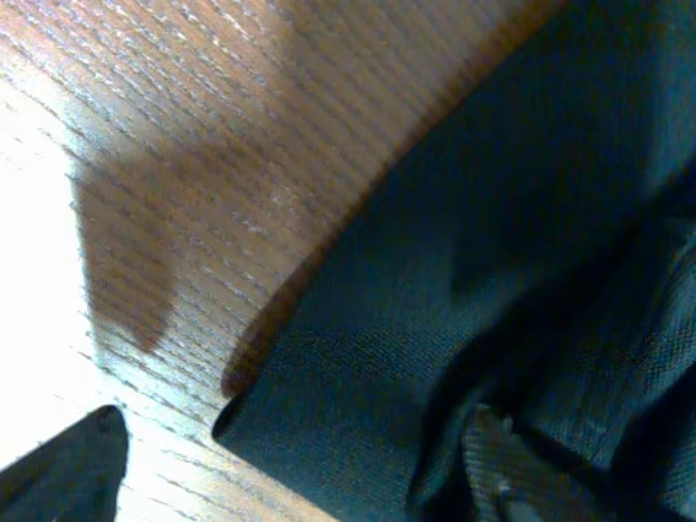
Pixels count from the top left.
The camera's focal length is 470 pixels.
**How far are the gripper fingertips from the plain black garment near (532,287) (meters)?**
0.069

